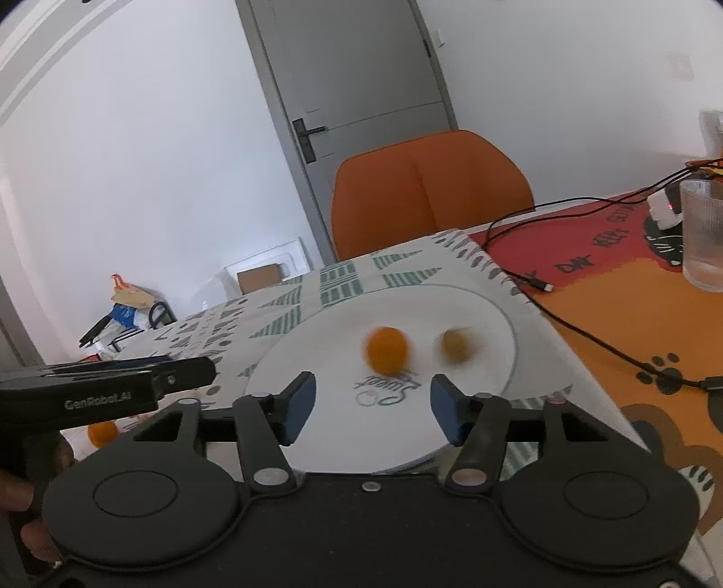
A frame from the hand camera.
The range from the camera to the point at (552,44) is 61.2 centimetres.
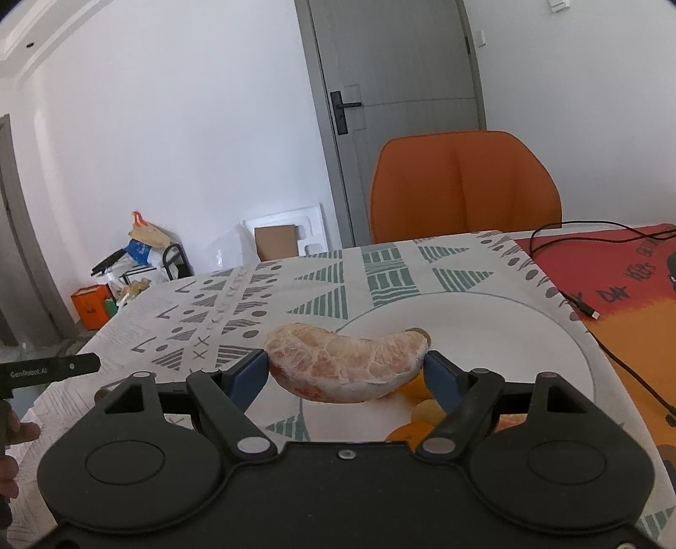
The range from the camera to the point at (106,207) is 166.0 centimetres.
